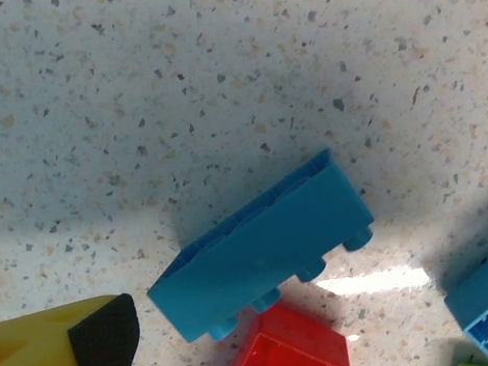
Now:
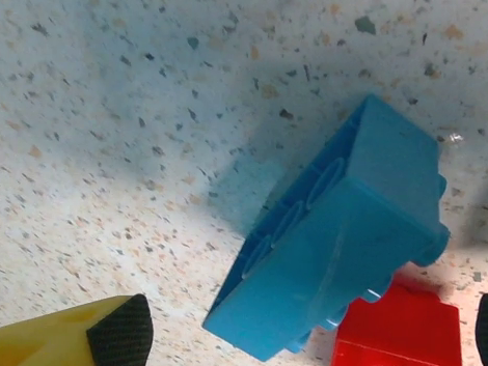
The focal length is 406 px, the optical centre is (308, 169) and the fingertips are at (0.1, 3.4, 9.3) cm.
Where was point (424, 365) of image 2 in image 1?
[323, 365]
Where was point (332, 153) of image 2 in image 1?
[299, 175]
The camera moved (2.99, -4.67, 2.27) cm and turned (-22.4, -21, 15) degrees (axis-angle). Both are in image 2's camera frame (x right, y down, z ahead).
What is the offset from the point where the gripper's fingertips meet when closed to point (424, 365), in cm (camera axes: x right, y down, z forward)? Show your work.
In image 1: (323, 365)
Lens distortion: small
With the camera's turn undone = (323, 365) rotated by (22.4, 21, -15) degrees = (503, 173)
Parallax in y = 173 - 365 = -192 px
Pixels from centre = 173 - 169 = 4 px
Depth = (focal length · move down - pixels from centre · move ahead) / parallax = (406 · (-4.67) - 4 · 2.27) / (-192) = (-1896.02 - 9.08) / (-192) = -1905.1 / (-192) = 9.9 cm
Right of the camera = (x - centre x) · depth / focal length = (424 - 308) · 9.9 / 406 = 2.8 cm
Down from the camera = (y - centre y) · depth / focal length = (365 - 169) · 9.9 / 406 = 4.8 cm
From the fingertips = (right, down, depth) - fingertips = (2.8, 4.8, 9.9) - (0.1, 3.4, 9.3) = (2.7, 1.4, 0.6) cm
Is that point where the fingertips would close? maybe
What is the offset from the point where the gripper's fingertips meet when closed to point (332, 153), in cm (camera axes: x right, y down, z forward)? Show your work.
In image 1: (299, 175)
Lens distortion: small
With the camera's turn undone = (299, 175) rotated by (22.4, 21, -15) degrees = (438, -16)
Parallax in y = -16 - 153 = -169 px
Pixels from centre = -16 - 169 = -185 px
Depth = (focal length · move down - pixels from centre · move ahead) / parallax = (406 · (-4.67) - (-185) · 2.27) / (-169) = (-1896.02 - (-419.95)) / (-169) = -1476.07 / (-169) = 8.7 cm
Right of the camera = (x - centre x) · depth / focal length = (332 - 308) · 8.7 / 406 = 0.5 cm
Down from the camera = (y - centre y) · depth / focal length = (153 - 169) · 8.7 / 406 = -0.3 cm
From the fingertips = (right, down, depth) - fingertips = (0.5, -0.3, 8.7) - (0.1, 3.4, 9.3) = (0.4, -3.7, -0.6) cm
Is that point where the fingertips would close? no
